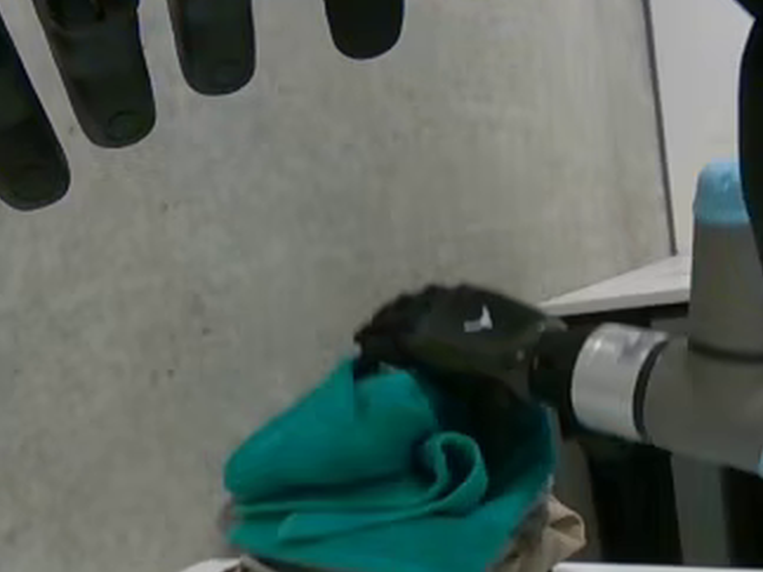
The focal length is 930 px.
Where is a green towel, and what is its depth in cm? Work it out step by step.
Pixel: (368, 479)
Edges: (250, 440), (525, 517)
Apparent size = √((525 - 250)² + (517 - 440)²) = 286 px
Actual size ≈ 19.4 cm
Distance = focal length · actual size / apparent size = 930 · 19.4 / 286 = 63.1 cm
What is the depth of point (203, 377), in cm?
103.5
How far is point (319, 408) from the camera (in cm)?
61.7
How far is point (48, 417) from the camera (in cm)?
85.4
